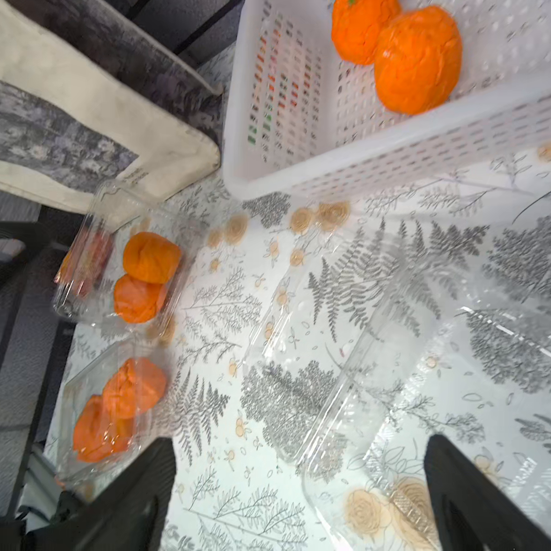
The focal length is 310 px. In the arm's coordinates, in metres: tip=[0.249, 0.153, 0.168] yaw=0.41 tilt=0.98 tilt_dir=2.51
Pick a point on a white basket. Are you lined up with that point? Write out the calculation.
White basket: pixel (541, 44)
Where the gripper would land if lowered straight down: (434, 422)
Error right in the image ≈ 0.110 m
Error up in the image ≈ 0.246 m
Image right, in the arm's axes = (cos(yaw), sin(yaw)) = (cos(0.41), sin(0.41)) = (0.917, 0.399)
Image up, in the arm's axes = (-sin(yaw), cos(yaw)) = (-0.399, 0.917)
Move = error right · image right + error up · image up = 0.110 · (0.917, 0.399) + 0.246 · (-0.399, 0.917) = (0.003, 0.269) m
New position = tip + move = (0.249, 0.153) + (0.003, 0.269) = (0.252, 0.422) m
Length of the move = √(0.003² + 0.269²) = 0.269 m
Lined up (within 0.02 m)? 0.269 ≥ 0.02, so no
